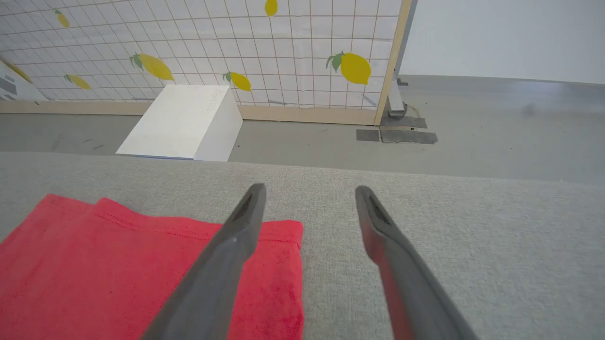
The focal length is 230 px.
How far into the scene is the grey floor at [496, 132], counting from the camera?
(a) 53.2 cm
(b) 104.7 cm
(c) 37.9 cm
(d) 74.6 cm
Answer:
(d)
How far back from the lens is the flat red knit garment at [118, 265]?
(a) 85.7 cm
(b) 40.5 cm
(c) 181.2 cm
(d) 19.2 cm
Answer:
(d)
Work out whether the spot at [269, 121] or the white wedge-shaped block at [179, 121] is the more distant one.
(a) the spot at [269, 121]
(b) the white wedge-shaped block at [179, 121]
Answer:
(a)
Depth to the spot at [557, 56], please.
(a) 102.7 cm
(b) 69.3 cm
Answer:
(b)
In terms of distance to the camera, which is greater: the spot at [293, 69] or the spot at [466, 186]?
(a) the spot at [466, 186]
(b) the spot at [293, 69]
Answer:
(b)
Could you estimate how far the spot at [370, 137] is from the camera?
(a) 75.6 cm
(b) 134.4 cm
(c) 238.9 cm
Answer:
(a)
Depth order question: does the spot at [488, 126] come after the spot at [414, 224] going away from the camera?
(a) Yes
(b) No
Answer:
(a)
